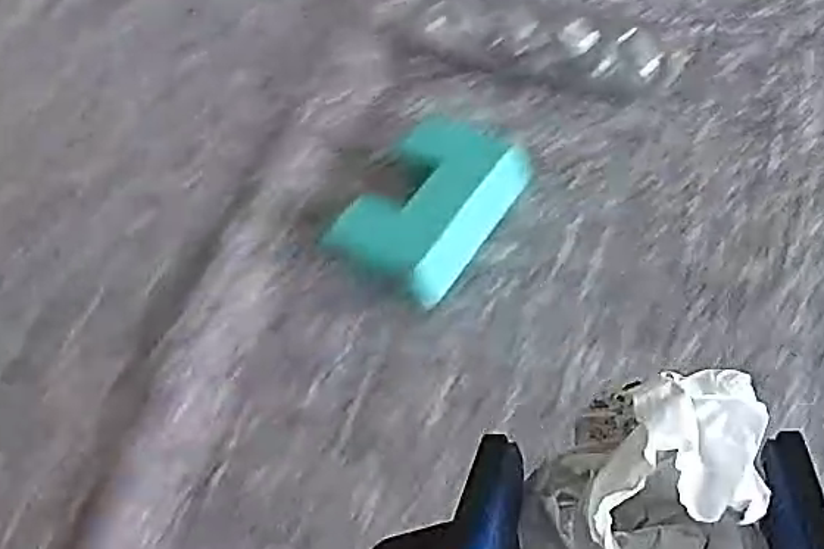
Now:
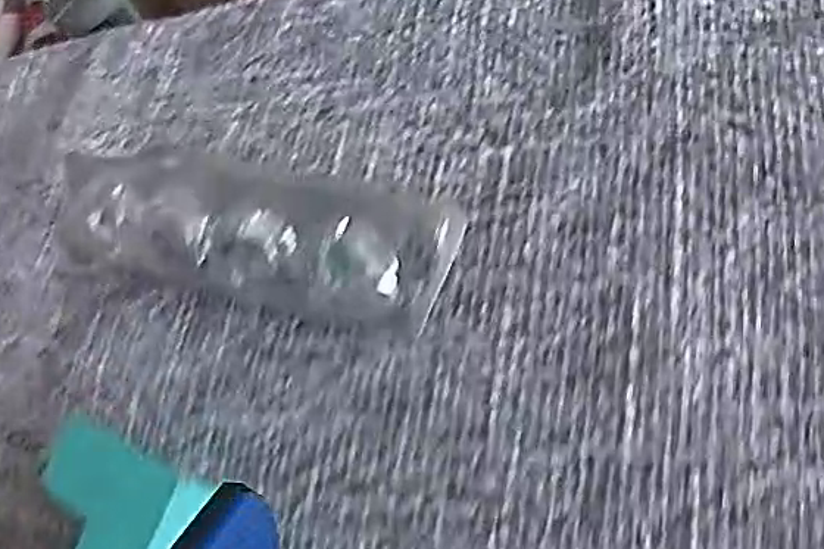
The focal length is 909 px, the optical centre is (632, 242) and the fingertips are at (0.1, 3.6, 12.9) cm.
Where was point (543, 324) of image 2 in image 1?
[727, 108]
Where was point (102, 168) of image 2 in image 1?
[439, 0]
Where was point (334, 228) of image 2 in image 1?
[621, 35]
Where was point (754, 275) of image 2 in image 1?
out of view
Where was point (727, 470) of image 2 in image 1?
out of view
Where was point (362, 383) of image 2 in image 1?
[616, 127]
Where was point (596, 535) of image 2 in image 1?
[751, 202]
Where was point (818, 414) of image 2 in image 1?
out of view
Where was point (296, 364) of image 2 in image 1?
[573, 115]
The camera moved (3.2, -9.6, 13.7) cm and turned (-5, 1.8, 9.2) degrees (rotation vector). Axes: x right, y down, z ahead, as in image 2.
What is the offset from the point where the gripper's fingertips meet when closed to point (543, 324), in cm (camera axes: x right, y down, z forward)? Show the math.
Same point in image 1: (727, 108)
Lens distortion: small
Corrected for the turn = (727, 108) rotated by (5, -1.8, -9.2) degrees = (670, 15)
Parallax in y = 15 - 324 = -309 px
Pixels from centre = 15 - 242 = -227 px
Depth = (focal length · move down - pixels from centre · move ahead) / parallax = (909 · (-9.6) - (-227) · 13.7) / (-309) = (-8726.4 - (-3109.9)) / (-309) = -5616.5 / (-309) = 18.2 cm
Right of the camera = (x - centre x) · depth / focal length = (543 - 632) · 18.2 / 909 = -1.8 cm
Down from the camera = (y - centre y) · depth / focal length = (324 - 242) · 18.2 / 909 = 1.6 cm
From the fingertips = (right, down, depth) - fingertips = (-1.8, 1.6, 18.2) - (0.1, 3.6, 12.9) = (-1.9, -2.0, 5.3) cm
Between the fingers? no
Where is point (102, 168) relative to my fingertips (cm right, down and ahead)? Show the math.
Same point in image 1: (439, 0)
Lens distortion: too large to triangulate
Estimated depth ≈ 20.6 cm
Right of the camera ≈ -13.8 cm
Down from the camera ≈ -1.9 cm
From the fingertips = (right, down, depth) - fingertips = (-13.8, -1.9, 20.6) - (0.1, 3.6, 12.9) = (-13.9, -5.5, 7.7) cm
Between the fingers? no
